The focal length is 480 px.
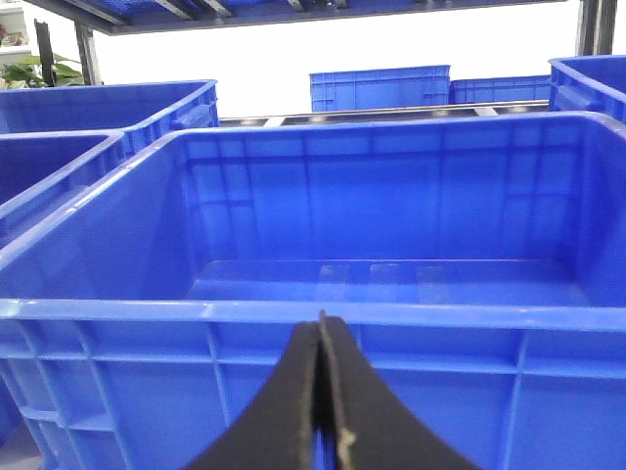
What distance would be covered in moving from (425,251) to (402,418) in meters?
0.477

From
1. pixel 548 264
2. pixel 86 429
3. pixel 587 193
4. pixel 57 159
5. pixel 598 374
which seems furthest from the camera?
pixel 57 159

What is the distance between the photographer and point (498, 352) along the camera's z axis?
20.9 centimetres

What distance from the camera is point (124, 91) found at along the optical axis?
0.843 m

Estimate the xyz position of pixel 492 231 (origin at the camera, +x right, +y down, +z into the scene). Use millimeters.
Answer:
(194, 8, 515)

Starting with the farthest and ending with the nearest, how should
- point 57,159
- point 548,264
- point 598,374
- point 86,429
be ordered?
point 57,159 > point 548,264 > point 86,429 > point 598,374

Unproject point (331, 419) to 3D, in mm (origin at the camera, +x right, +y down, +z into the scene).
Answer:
(4, 35, 87)

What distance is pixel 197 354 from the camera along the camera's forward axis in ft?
0.760

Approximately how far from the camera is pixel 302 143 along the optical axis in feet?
1.635

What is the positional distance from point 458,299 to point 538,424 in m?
0.266

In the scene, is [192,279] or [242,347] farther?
[192,279]

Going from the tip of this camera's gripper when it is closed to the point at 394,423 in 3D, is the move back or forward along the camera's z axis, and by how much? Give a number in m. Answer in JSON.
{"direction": "back", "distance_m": 0.045}

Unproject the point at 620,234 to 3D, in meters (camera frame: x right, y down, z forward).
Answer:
(0.255, 0.009, 0.399)

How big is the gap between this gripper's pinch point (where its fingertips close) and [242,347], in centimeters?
12.0

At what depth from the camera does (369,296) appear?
499 millimetres

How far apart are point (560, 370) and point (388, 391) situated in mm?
159

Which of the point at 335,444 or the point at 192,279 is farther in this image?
the point at 192,279

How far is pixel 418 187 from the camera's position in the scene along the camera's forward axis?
1.650ft

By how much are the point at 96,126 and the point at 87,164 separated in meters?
0.481

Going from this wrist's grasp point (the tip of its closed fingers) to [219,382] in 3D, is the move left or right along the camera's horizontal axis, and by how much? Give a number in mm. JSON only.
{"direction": "left", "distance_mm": 47}

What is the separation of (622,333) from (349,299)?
0.314 m

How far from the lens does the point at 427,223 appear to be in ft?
1.706

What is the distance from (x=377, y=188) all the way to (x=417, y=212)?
0.051 metres

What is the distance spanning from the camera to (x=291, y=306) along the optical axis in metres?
0.218

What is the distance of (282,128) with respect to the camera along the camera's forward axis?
0.499 metres

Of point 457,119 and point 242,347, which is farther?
point 457,119

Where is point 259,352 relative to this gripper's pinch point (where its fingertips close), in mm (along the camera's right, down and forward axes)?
(-27, 29, 111)
